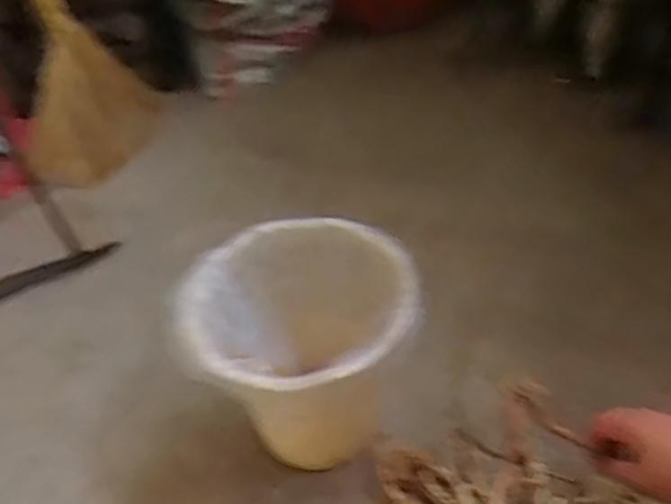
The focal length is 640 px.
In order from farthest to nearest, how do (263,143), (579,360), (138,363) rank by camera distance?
(263,143), (579,360), (138,363)

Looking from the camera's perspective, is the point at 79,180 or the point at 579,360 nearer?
the point at 579,360

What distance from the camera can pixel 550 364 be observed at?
1239mm

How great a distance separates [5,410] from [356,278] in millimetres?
629

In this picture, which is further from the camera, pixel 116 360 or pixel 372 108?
pixel 372 108

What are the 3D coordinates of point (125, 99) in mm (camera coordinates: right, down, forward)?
(-526, -382, 1600)

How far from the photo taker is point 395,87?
1563 mm

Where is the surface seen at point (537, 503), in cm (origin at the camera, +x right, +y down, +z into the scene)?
(26.3, 32.8, 83.4)

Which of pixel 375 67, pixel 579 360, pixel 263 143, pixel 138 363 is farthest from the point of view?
pixel 263 143

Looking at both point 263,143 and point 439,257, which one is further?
point 263,143

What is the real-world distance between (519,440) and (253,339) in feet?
1.344

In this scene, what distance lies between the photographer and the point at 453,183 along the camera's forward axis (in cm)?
168.7

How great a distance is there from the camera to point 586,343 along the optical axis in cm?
117.5

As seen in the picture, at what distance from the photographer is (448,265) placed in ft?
5.265

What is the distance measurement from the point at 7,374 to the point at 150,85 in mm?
857

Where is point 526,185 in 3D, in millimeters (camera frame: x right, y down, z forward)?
(467, -161, 1561)

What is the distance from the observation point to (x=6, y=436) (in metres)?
1.004

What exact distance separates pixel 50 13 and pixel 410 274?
3.763 feet

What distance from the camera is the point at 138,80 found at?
1614 millimetres

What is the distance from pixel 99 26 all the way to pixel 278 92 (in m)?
0.461

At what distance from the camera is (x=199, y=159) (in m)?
1.839

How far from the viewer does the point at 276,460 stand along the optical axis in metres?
0.905

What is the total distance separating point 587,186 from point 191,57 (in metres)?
1.028
